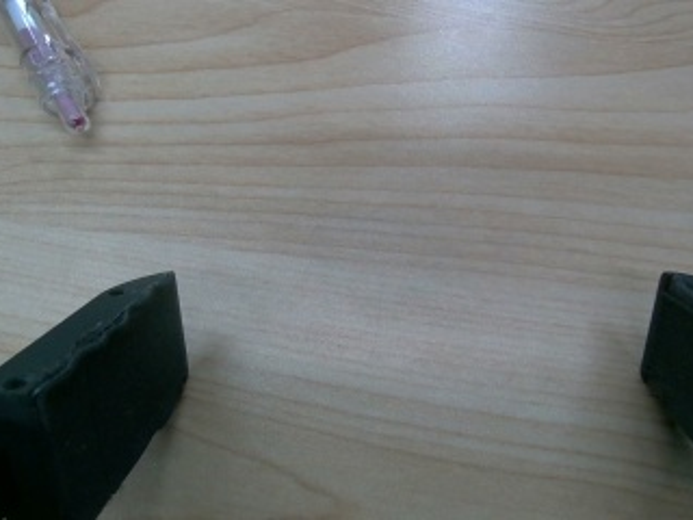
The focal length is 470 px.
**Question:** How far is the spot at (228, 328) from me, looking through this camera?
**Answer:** 10.3 cm

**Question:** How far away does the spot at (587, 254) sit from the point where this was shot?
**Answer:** 10.7 cm

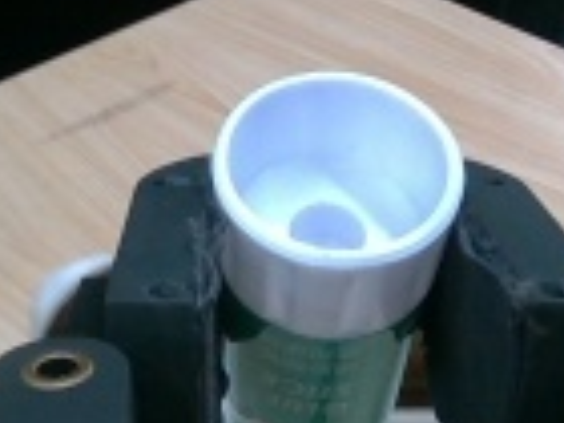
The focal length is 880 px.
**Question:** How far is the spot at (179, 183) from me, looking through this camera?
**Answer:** 9.9 cm

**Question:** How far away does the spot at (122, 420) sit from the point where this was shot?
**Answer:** 6.4 cm

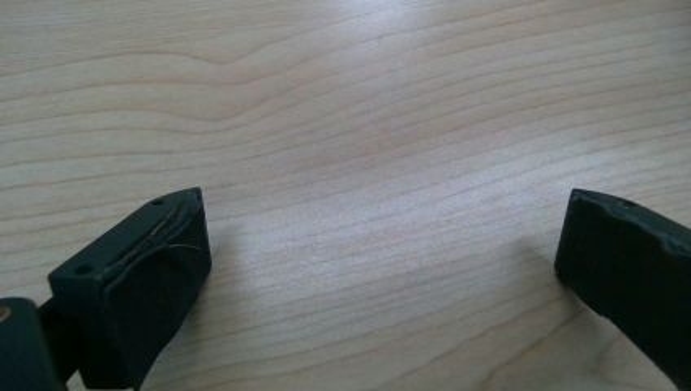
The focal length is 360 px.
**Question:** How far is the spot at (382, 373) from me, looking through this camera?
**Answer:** 8.6 cm

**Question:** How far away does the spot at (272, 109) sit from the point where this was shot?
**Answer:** 11.7 cm

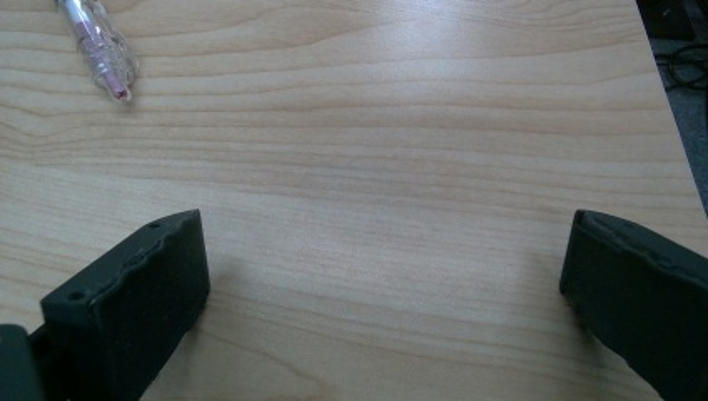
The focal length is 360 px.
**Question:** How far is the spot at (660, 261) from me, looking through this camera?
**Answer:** 6.1 cm

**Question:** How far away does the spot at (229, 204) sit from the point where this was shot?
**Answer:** 10.8 cm

